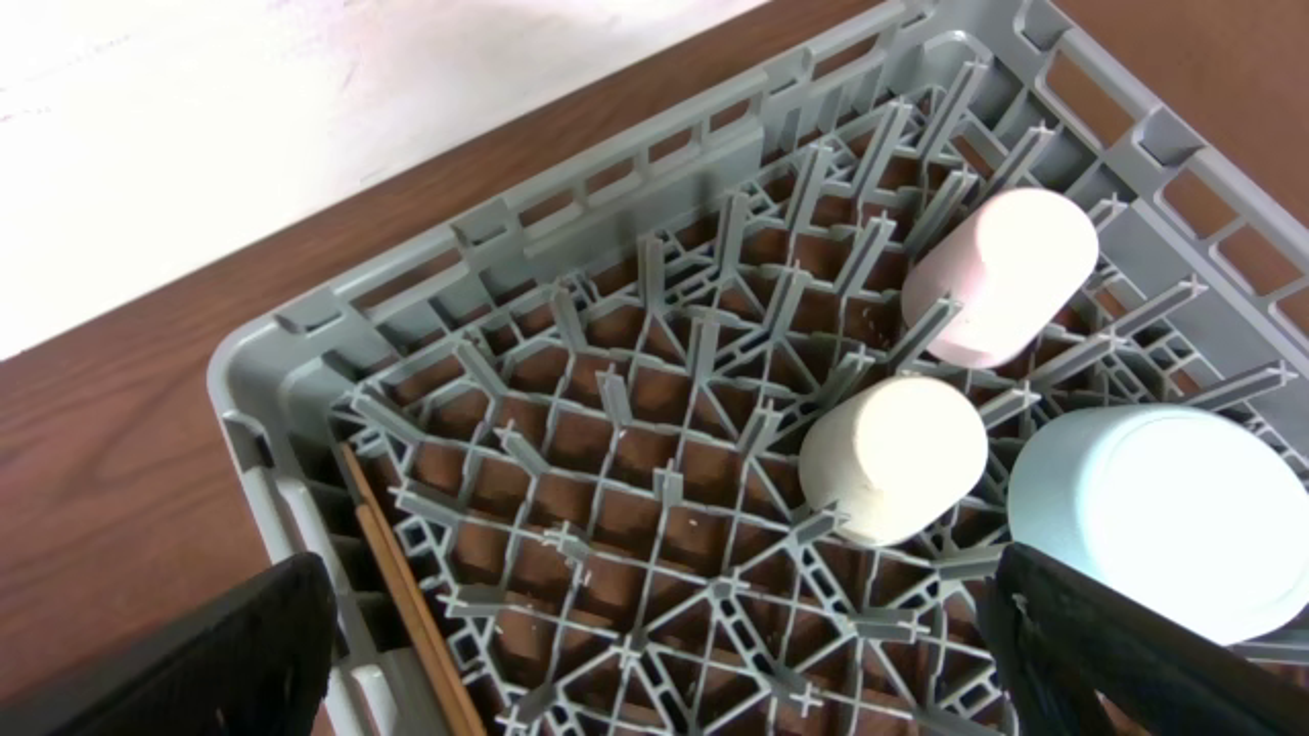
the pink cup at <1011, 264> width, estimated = 6 cm.
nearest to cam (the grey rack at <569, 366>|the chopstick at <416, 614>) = The chopstick.
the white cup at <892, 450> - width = 7 cm.
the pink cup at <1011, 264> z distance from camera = 31 cm.
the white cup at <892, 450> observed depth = 28 cm.
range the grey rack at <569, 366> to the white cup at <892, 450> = 19 cm.
